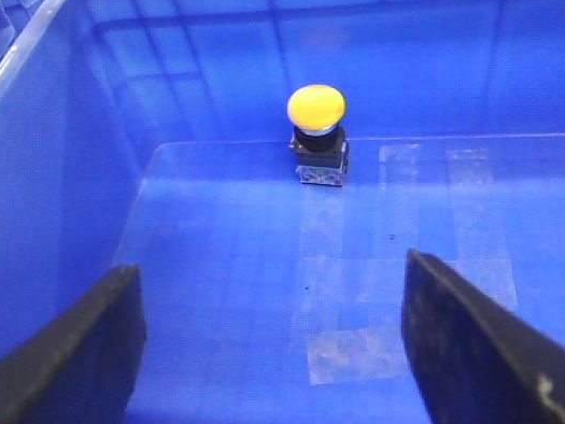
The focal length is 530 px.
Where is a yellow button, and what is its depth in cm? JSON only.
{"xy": [315, 107], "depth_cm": 35.4}
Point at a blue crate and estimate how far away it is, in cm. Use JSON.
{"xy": [125, 139], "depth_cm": 42.1}
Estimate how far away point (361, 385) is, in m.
0.315
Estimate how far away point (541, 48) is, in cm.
34.1
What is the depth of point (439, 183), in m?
0.391
